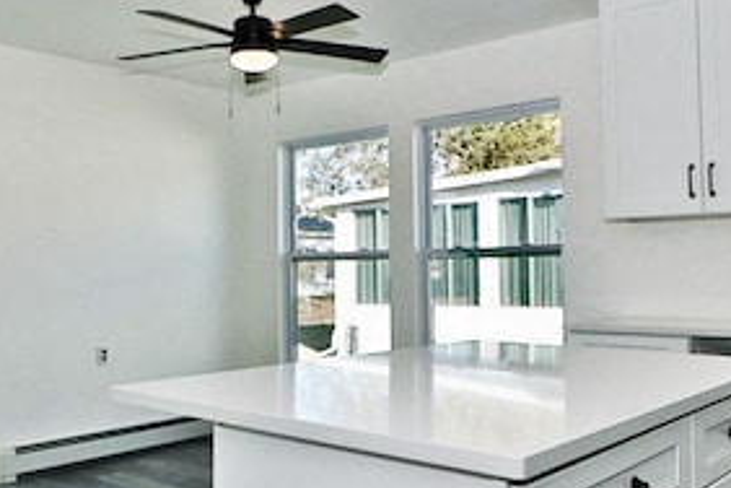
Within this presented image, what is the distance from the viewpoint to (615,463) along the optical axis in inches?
50.6

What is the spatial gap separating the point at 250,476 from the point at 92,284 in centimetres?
390

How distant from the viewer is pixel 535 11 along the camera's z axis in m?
4.15

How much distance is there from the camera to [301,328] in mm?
5757

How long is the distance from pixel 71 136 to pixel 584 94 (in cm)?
313

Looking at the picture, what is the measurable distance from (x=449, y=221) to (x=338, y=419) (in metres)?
3.73

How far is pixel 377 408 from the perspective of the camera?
4.45 feet

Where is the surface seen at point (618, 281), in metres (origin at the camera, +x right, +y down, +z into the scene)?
(1.33, 0.21, 4.10)

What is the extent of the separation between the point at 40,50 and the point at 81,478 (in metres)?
2.58

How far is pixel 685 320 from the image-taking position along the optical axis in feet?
12.2

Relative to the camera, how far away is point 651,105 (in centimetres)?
374

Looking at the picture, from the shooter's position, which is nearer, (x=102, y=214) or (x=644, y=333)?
(x=644, y=333)

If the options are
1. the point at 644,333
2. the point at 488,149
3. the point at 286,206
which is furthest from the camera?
the point at 286,206

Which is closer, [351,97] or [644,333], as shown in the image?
[644,333]

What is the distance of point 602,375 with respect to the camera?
184 centimetres

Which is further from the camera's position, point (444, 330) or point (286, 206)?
point (286, 206)

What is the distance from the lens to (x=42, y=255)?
473cm

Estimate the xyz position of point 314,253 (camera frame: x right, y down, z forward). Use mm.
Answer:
(-380, 84, 5691)

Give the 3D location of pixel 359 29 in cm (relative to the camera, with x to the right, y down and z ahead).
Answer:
(-4, -118, 443)

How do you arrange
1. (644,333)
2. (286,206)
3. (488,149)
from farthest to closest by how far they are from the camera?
1. (286,206)
2. (488,149)
3. (644,333)

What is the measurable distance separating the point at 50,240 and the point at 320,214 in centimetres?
188

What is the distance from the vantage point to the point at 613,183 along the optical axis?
12.7ft

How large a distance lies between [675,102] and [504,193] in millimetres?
1240
